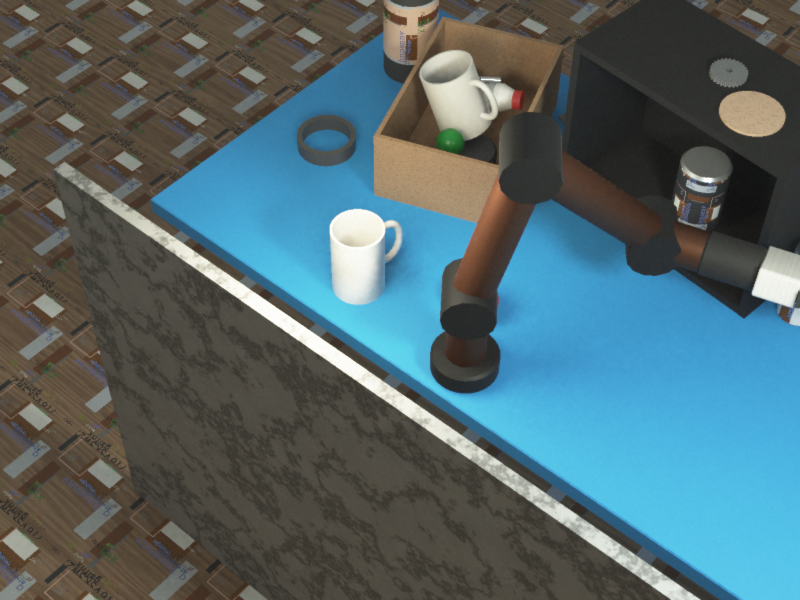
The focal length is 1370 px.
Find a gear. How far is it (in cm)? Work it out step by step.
Location: (728, 72)
Edge pixels: (710, 69), (747, 76)
Size in pixels = sqrt((747 - 710)^2 + (76 - 69)^2) = 38 px
Real size ≈ 5.0 cm
Depth = focal length * real size / size in pixels = 1370 * 5.0 / 38 = 180.3 cm
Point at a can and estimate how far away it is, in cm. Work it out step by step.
Location: (702, 186)
Edge pixels: (676, 180), (725, 192)
Size in pixels = sqrt((725 - 676)^2 + (192 - 180)^2) = 50 px
Real size ≈ 7.0 cm
Depth = focal length * real size / size in pixels = 1370 * 7.0 / 50 = 191.8 cm
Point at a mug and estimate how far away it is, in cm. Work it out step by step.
Location: (361, 264)
Edge pixels: (366, 211), (366, 303)
Size in pixels = 303 - 211 = 92 px
Real size ≈ 13.0 cm
Depth = focal length * real size / size in pixels = 1370 * 13.0 / 92 = 193.6 cm
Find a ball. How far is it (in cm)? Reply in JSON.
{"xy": [450, 141], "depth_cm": 205.1}
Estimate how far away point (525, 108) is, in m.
2.21
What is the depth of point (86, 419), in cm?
260.0
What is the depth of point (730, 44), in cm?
188.6
